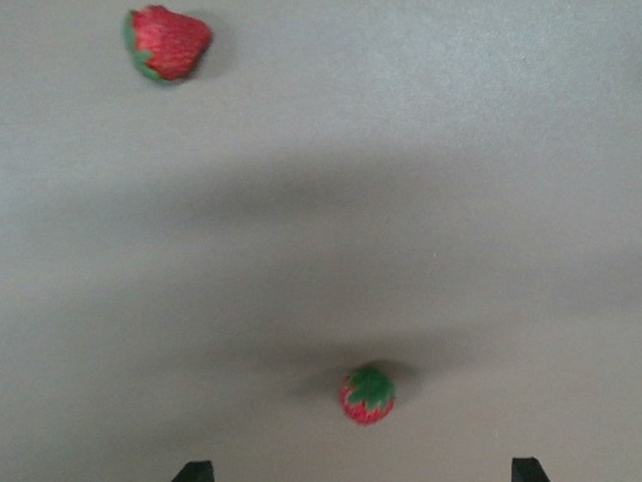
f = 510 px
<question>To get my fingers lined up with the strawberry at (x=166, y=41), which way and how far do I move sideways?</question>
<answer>My estimate is 9.0 centimeters to the left.</answer>
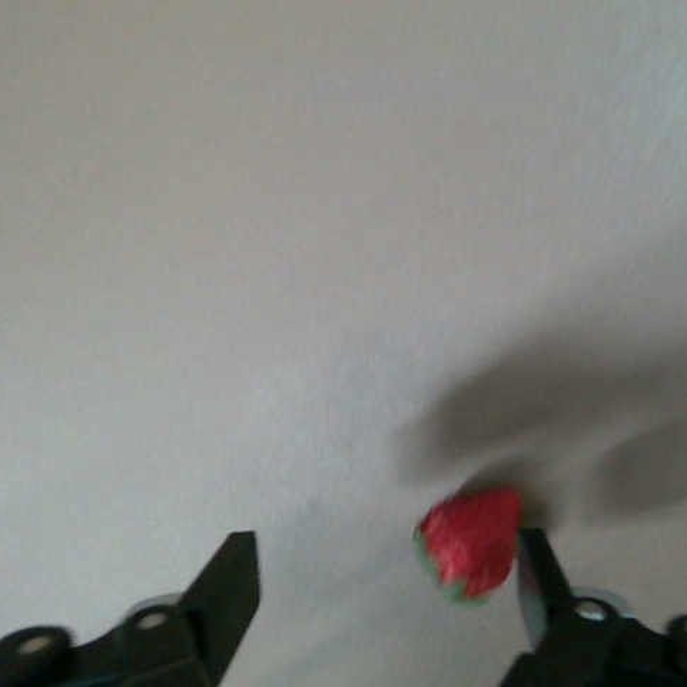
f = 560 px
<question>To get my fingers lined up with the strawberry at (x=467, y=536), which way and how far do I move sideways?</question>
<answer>My estimate is 2.3 centimeters to the right.</answer>
